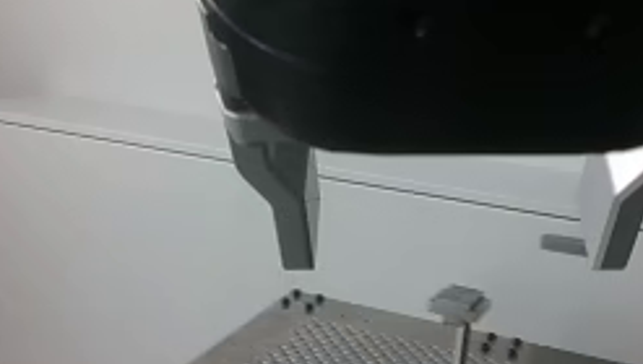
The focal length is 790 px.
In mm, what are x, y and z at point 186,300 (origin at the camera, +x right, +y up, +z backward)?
(-273, -241, -1623)

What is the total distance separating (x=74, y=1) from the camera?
6.232 feet

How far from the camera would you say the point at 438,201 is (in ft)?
4.41

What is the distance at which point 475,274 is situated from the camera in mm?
1346

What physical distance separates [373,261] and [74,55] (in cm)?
94.7

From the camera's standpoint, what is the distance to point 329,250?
1.46m

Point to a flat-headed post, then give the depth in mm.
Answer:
(462, 302), 664 mm

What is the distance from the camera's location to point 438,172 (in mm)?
1450

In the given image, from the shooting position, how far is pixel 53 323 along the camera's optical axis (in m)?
1.79

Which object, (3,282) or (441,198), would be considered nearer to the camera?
(441,198)

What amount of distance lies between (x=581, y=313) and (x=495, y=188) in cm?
25.8

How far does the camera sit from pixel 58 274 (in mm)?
1753

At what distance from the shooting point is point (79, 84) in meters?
1.94

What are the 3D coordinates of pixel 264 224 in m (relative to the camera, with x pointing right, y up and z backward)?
(-0.107, -0.081, -1.501)

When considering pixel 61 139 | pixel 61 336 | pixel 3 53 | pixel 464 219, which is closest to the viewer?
pixel 464 219

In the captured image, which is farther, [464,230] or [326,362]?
[464,230]

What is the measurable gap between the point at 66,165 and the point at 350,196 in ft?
2.06

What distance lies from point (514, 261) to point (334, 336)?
0.56 meters
